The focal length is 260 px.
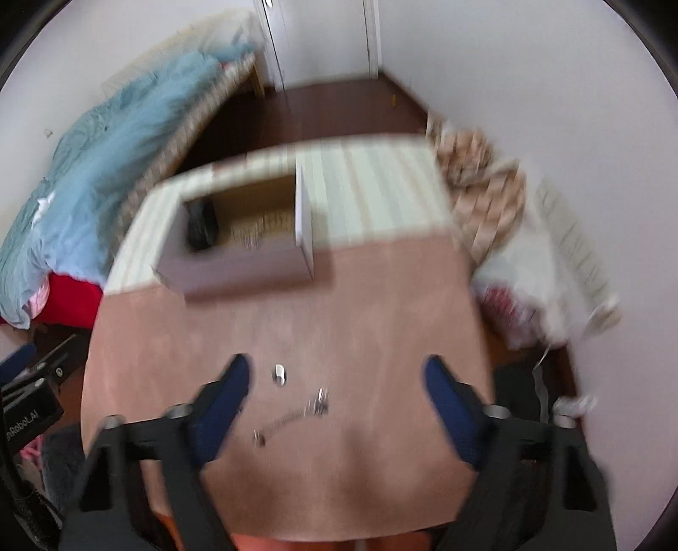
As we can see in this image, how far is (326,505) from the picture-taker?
18.1cm

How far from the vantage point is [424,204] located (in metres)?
0.334

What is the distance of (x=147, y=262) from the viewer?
0.350 metres

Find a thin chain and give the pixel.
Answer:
(293, 418)

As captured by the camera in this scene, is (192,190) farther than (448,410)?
Yes

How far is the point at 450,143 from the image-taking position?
64.6 centimetres

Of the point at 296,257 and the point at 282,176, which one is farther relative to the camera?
the point at 282,176

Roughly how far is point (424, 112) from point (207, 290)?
159.6 cm

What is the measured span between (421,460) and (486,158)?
0.850 meters

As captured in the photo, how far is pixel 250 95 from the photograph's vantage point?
1.821 m

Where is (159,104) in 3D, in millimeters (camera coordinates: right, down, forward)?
(-586, -609, 547)

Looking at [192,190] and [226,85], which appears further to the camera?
[226,85]

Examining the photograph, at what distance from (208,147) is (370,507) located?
1.889 meters

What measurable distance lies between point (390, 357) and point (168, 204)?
478 millimetres

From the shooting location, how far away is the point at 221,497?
0.187 m

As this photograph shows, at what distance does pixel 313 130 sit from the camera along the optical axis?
130.3 cm

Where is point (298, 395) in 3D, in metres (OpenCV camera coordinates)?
(-0.037, 0.104, 0.237)

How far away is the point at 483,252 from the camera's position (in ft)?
2.004
